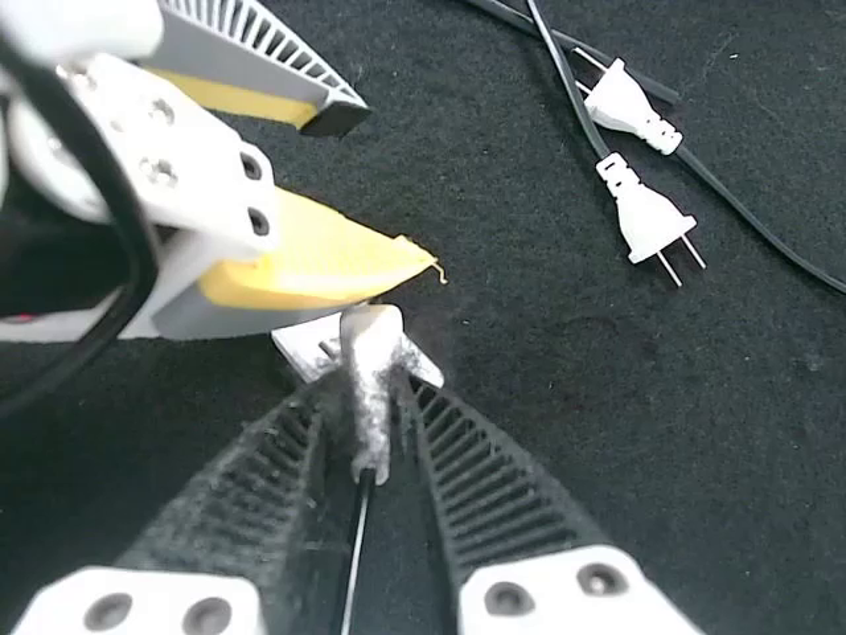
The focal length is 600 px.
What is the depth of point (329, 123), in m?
0.15
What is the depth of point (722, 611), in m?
0.20
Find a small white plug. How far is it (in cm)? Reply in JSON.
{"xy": [653, 224], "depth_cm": 20.9}
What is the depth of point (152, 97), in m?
0.08
